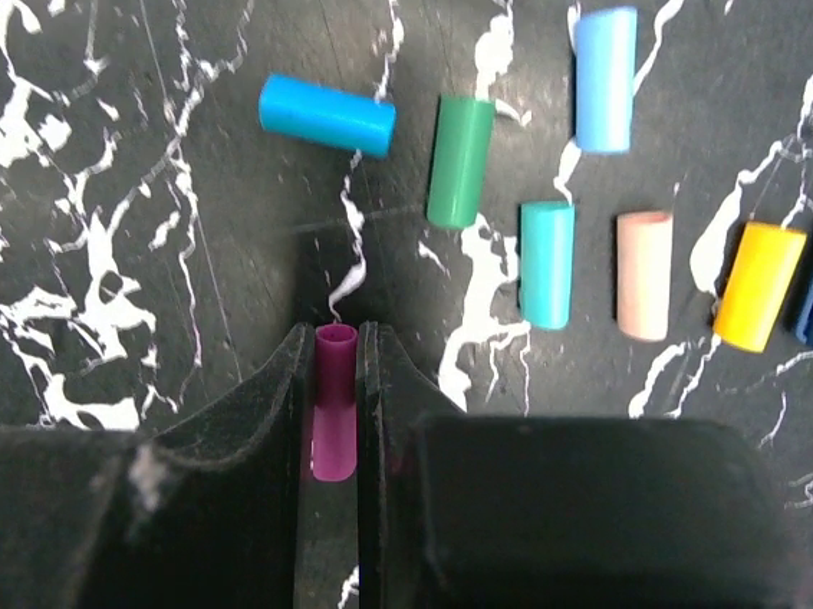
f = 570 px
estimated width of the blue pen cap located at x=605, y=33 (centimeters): 1.2
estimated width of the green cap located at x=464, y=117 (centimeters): 1.2
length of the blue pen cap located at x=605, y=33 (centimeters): 3.0
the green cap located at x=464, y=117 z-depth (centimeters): 12.7
